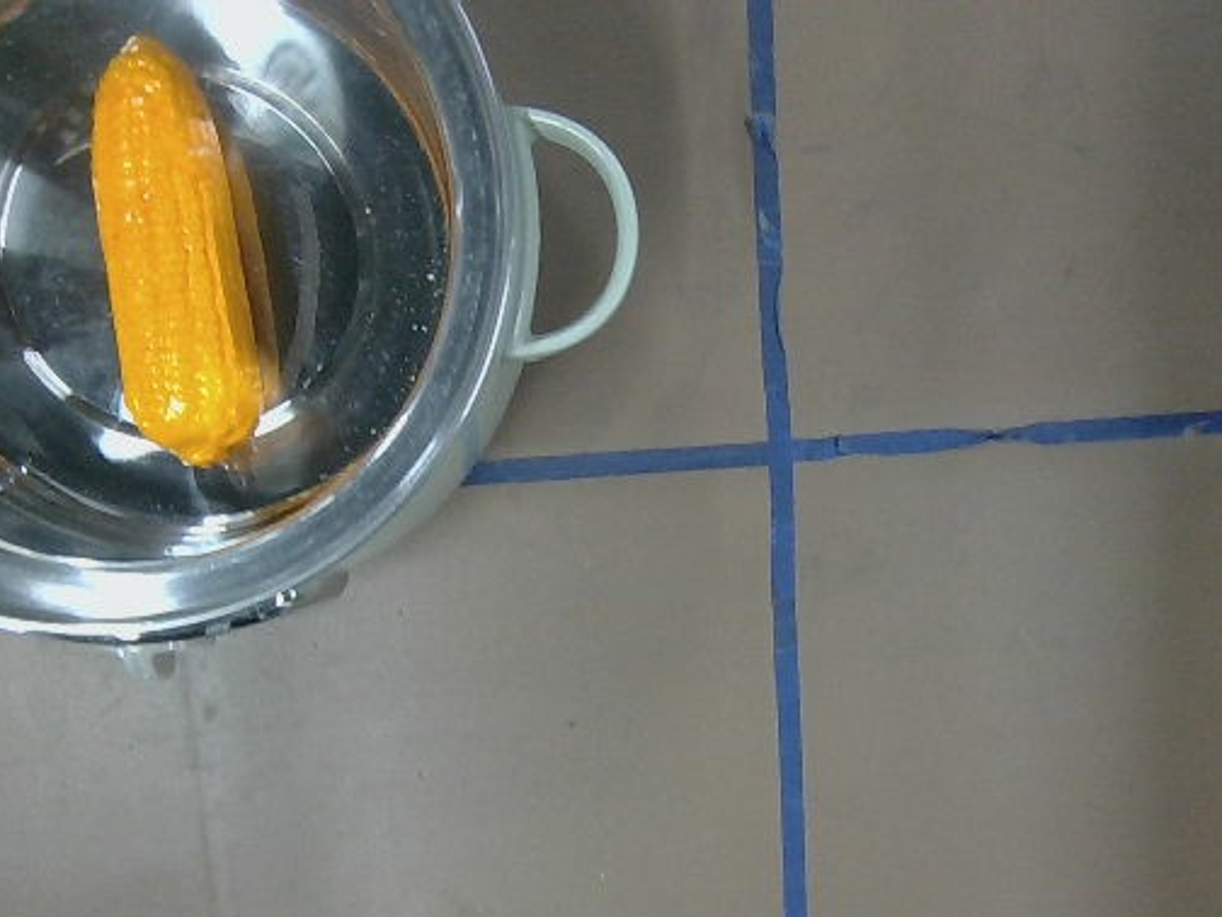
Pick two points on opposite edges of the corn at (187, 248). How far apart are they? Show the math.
Real size ≈ 4.2 cm
Edges: (104, 261), (238, 241)
Size in pixels = √((238 − 104)² + (261 − 241)²) = 135 px
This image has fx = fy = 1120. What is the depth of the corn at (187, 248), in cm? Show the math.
Depth = focal length × real size ÷ size in pixels = 1120 × 4.2 ÷ 135 = 34.8 cm
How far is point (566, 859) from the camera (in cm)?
48.2
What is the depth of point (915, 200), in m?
0.452
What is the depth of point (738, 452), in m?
0.462
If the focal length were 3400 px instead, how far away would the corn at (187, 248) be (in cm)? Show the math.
Depth = focal length × real size ÷ size in pixels = 3400 × 4.2 ÷ 135 = 105.8 cm
